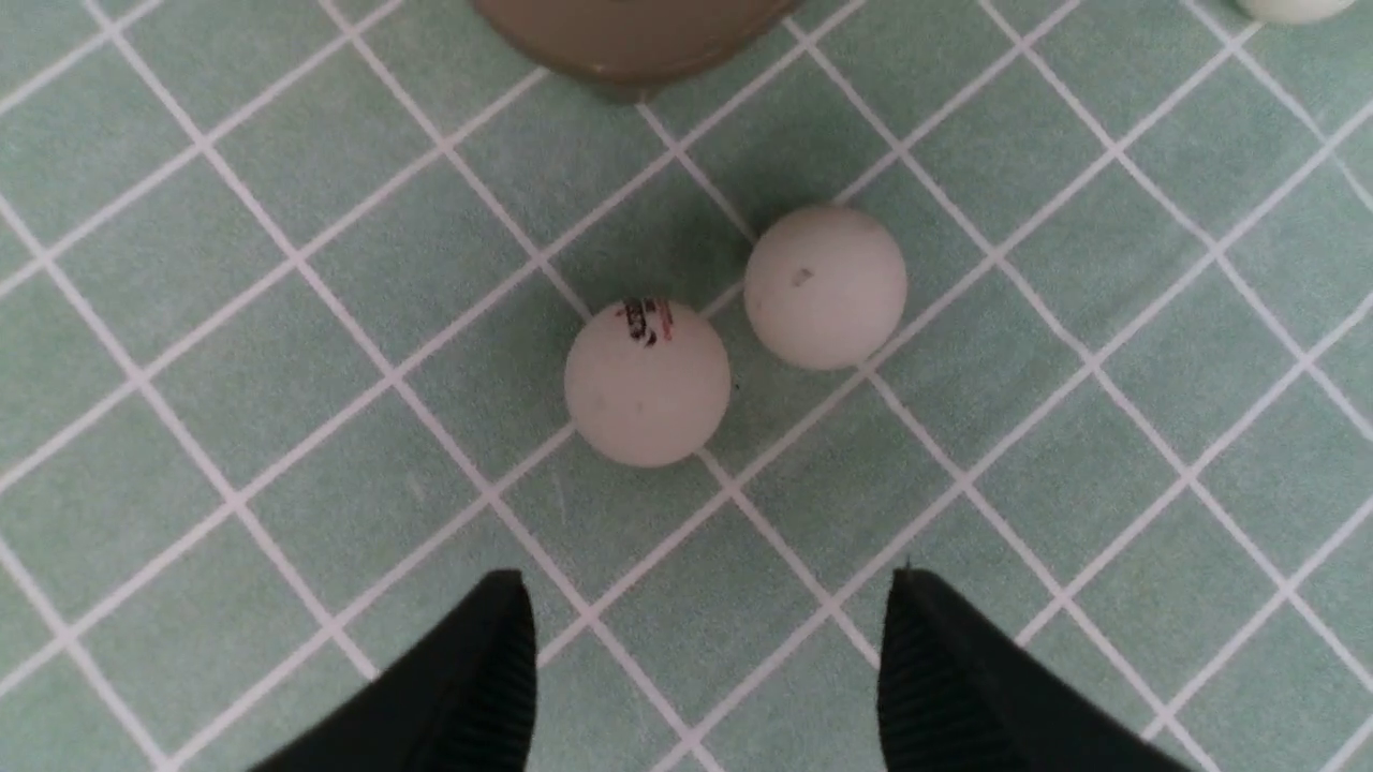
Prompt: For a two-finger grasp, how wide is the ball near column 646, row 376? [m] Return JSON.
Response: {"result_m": 0.038}

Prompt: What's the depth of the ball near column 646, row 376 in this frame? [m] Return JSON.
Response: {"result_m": 0.212}

